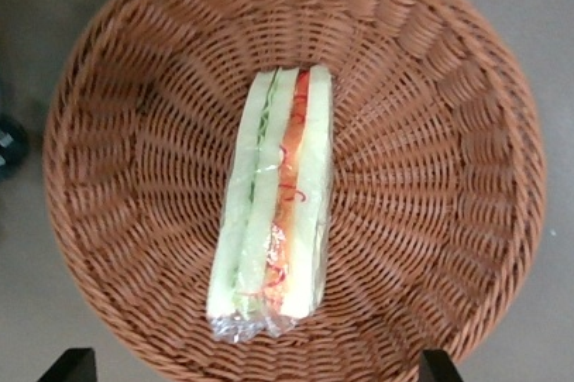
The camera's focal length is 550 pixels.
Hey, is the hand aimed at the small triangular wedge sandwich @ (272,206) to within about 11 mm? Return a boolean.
false
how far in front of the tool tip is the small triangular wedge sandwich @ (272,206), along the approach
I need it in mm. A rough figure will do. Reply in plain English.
About 116 mm, forward only.
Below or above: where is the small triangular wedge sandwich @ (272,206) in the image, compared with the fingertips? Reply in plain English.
The small triangular wedge sandwich @ (272,206) appears above the fingertips in the image.
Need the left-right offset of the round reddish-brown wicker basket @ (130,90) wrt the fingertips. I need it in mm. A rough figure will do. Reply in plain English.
96 mm left to line up with the round reddish-brown wicker basket @ (130,90).
